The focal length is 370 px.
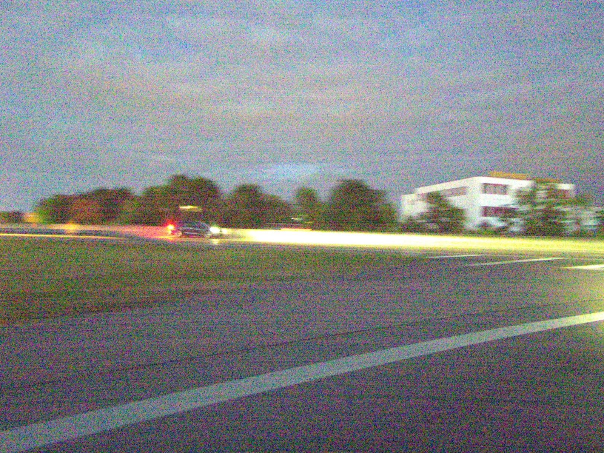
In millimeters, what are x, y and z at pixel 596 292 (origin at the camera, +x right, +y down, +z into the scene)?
(6544, 1412, 8266)

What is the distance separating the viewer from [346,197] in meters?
57.2

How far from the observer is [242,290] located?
7.16m

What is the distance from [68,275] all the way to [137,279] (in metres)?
1.69

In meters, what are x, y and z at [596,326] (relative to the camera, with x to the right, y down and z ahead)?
(4.29, 1.40, 5.42)

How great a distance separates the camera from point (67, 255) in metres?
12.1

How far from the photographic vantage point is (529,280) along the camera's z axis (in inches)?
395

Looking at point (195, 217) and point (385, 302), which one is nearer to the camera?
point (385, 302)

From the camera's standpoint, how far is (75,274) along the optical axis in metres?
8.32

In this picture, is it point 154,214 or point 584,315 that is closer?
point 584,315

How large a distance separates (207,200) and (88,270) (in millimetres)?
60434

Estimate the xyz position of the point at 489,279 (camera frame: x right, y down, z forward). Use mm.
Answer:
(4994, 1358, 9913)

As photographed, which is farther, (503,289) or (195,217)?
(195,217)

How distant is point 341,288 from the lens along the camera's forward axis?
781 cm

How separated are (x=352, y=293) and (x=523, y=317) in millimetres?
2845

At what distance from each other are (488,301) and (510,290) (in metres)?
1.73

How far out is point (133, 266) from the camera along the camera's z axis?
994 centimetres

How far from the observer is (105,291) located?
20.8 ft

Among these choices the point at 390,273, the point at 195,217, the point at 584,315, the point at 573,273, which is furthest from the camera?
the point at 195,217

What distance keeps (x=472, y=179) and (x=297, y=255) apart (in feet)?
239

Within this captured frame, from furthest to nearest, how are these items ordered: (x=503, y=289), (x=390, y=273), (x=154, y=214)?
1. (x=154, y=214)
2. (x=390, y=273)
3. (x=503, y=289)

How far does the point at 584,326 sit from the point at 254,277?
6047mm

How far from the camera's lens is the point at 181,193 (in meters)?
77.1
